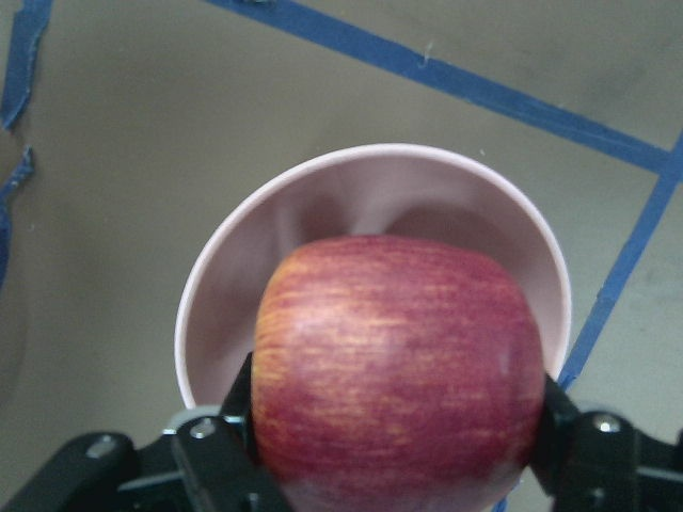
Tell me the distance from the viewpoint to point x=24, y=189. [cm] ~17.0cm
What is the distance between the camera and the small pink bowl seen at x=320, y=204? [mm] ~163mm
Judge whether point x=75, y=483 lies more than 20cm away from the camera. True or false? false
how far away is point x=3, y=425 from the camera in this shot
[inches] ~7.7in
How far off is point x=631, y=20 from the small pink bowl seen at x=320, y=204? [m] ~0.135m
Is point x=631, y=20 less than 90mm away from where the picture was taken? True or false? false
